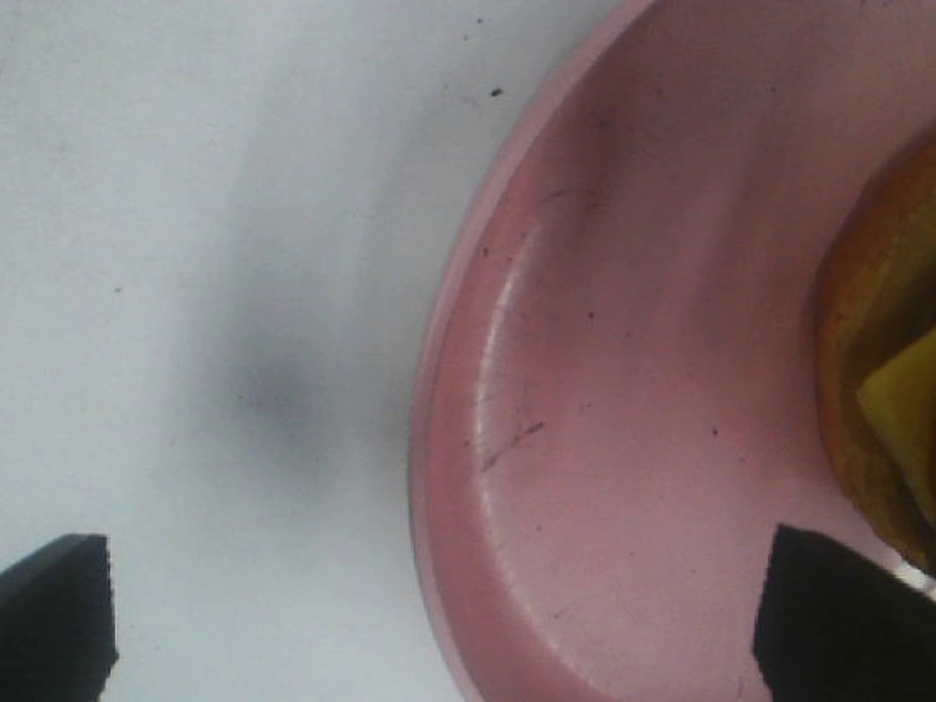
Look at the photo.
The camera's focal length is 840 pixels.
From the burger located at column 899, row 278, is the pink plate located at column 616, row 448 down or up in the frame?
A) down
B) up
A
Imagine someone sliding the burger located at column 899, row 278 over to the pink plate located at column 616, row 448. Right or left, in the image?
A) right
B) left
B
